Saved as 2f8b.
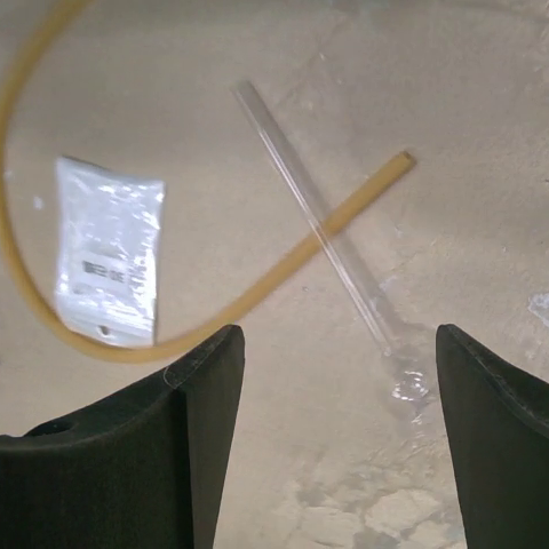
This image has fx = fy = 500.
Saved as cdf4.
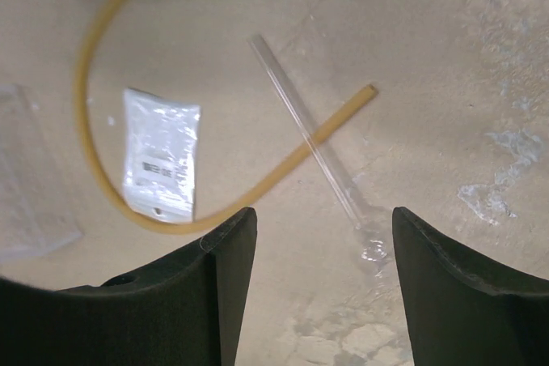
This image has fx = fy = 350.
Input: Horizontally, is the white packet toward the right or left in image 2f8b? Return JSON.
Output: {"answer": "left"}
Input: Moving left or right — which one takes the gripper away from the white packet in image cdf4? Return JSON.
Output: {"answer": "right"}
